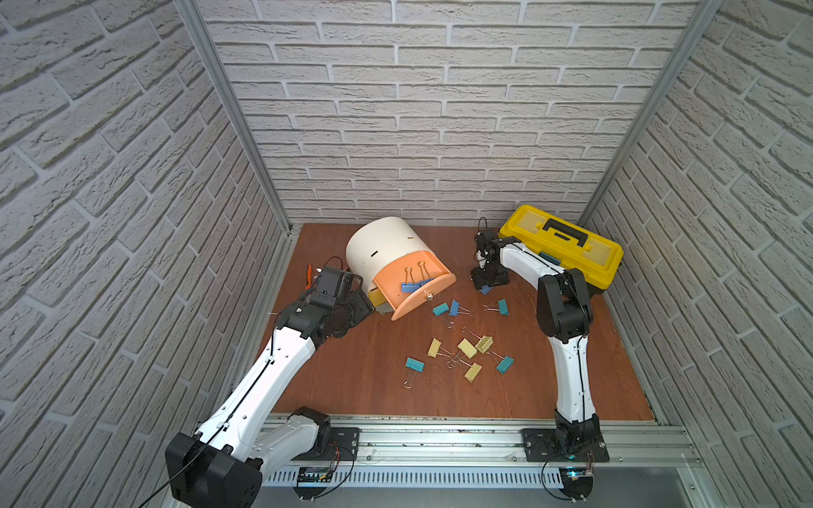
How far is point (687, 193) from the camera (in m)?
0.765
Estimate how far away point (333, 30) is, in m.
0.752
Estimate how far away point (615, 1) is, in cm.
71.2
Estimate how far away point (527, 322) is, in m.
0.973
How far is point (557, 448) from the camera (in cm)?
73.1
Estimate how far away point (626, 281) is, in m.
0.997
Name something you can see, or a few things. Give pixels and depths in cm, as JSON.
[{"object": "orange top drawer", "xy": [389, 282], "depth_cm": 84.3}, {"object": "aluminium base rail", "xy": [450, 442], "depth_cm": 77.2}]
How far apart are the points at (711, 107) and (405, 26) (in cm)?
74.0
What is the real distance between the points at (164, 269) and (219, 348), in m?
0.306
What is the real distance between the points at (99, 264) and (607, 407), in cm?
115.7
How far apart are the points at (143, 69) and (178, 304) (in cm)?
48.6
